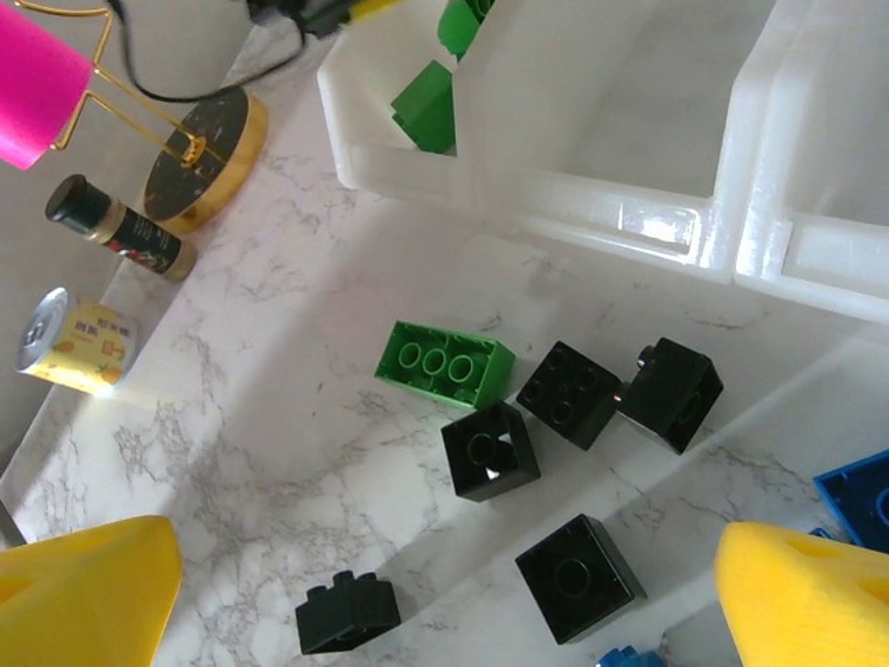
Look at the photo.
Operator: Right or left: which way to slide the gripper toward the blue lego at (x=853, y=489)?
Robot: right
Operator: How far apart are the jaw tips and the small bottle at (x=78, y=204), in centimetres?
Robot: 43.2 centimetres
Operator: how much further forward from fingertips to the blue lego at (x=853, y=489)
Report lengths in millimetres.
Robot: 59 millimetres
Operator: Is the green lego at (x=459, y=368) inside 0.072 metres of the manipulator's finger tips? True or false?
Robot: false
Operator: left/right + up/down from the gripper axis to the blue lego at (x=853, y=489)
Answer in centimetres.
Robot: right: 12.0 centimetres; down: 3.6 centimetres
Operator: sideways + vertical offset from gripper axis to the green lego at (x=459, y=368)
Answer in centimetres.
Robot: right: 0.5 centimetres; down: 4.8 centimetres
